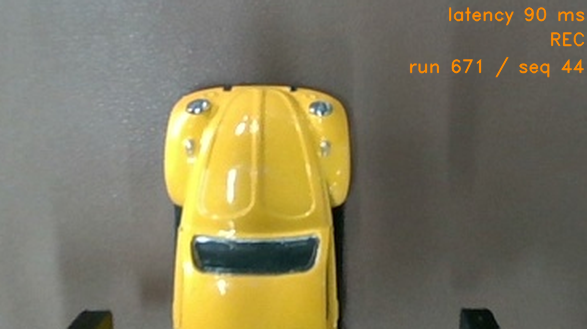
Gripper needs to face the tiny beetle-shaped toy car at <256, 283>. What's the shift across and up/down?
6mm left, 18mm up
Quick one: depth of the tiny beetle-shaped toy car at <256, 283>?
Around 146mm
